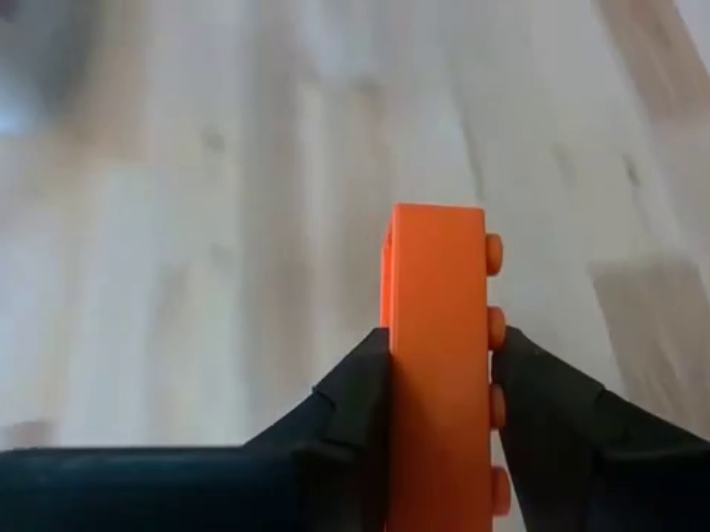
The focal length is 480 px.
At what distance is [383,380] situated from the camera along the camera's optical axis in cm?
7.9

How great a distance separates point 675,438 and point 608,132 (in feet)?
0.723

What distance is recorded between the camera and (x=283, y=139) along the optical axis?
0.278 metres

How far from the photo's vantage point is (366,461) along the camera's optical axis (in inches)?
2.45

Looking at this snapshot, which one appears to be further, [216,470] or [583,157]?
[583,157]

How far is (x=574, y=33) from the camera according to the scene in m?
0.264

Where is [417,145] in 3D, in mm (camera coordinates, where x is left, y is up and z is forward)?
(-34, 65, 257)

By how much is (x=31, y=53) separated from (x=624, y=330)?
384 millimetres

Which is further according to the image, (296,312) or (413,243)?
(296,312)

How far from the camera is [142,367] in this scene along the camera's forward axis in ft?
0.796

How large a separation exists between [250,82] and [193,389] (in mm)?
185

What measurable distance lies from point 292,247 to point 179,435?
103 mm

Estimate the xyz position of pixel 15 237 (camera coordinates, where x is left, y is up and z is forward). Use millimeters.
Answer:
(195, 16, 291)

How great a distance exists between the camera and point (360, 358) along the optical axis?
0.088 metres

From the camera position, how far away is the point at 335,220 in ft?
0.823

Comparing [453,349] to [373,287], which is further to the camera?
[373,287]

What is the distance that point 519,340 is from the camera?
9.5 centimetres
